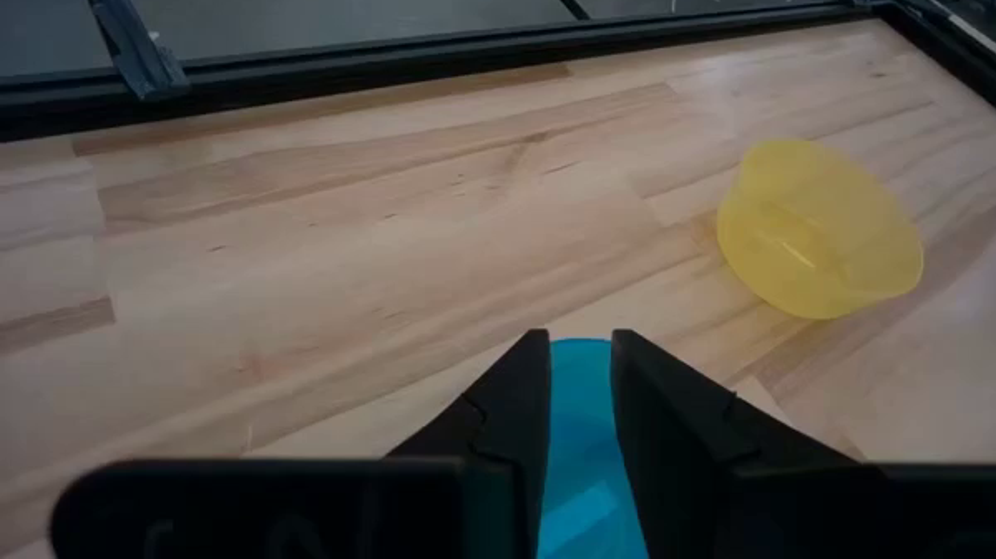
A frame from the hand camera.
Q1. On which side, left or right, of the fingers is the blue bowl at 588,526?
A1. Easy: right.

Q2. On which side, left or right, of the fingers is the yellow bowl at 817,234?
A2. Easy: right.

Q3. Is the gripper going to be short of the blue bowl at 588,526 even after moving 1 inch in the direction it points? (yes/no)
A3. Yes

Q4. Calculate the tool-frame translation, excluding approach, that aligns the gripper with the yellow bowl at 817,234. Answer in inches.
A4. Move 7.2 inches right and 2.0 inches down.

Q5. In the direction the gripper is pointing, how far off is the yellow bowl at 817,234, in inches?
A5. 10.1 inches ahead.

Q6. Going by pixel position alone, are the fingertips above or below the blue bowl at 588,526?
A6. In the picture, the fingertips are above the blue bowl at 588,526.

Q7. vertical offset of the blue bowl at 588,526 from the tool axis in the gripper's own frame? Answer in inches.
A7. Shift 4.6 inches down.

